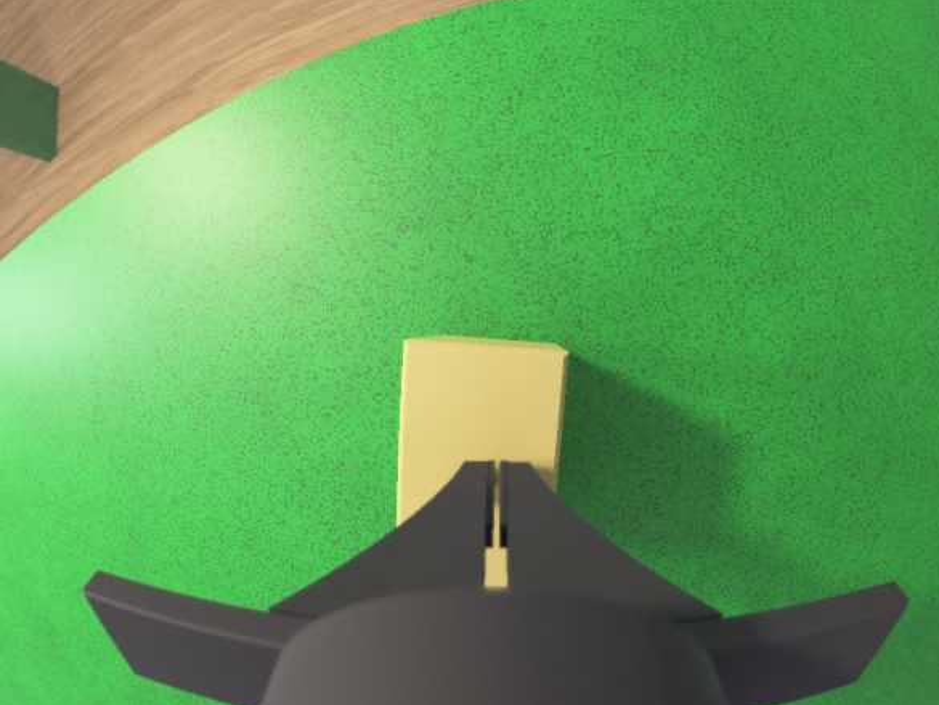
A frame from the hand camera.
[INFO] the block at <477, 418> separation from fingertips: 1.3 cm
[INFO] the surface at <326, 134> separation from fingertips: 14.4 cm
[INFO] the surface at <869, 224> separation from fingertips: 18.2 cm
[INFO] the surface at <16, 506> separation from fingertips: 31.6 cm
